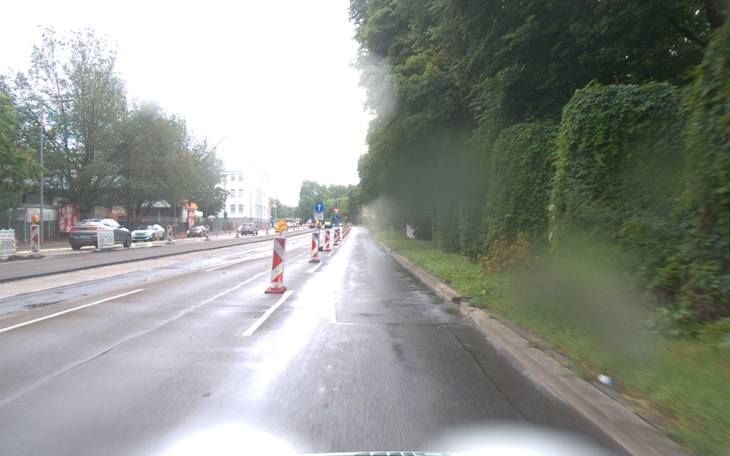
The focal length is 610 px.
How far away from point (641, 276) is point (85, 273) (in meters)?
16.2

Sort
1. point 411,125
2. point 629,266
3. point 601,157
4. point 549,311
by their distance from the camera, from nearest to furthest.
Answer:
point 549,311 < point 629,266 < point 601,157 < point 411,125

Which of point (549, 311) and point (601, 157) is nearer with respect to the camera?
point (549, 311)

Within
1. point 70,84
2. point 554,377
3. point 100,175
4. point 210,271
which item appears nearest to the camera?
point 554,377

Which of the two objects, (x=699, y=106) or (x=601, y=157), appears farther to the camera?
(x=601, y=157)

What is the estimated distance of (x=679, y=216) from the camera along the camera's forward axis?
28.8ft

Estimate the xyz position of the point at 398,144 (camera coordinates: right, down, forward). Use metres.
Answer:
(1.52, -4.21, 34.01)

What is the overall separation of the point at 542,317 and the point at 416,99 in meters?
25.1

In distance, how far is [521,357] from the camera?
728 cm

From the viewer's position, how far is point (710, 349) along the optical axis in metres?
6.06

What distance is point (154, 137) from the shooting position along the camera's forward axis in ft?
221

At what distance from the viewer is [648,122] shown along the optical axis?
13.0 m

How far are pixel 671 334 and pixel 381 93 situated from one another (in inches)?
1025

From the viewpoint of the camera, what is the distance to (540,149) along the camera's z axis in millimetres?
17770

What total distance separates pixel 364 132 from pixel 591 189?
111ft

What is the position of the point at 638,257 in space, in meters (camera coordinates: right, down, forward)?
(3.96, 0.47, 9.09)

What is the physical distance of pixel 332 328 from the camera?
920 centimetres

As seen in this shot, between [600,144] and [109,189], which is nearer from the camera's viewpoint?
[600,144]

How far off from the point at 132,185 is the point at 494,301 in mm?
54417

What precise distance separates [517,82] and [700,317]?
12550 mm

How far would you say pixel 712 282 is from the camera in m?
7.64

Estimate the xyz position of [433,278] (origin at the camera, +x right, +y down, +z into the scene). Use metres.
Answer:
(1.72, 1.42, 16.88)

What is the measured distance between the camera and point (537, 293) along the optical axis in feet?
40.4
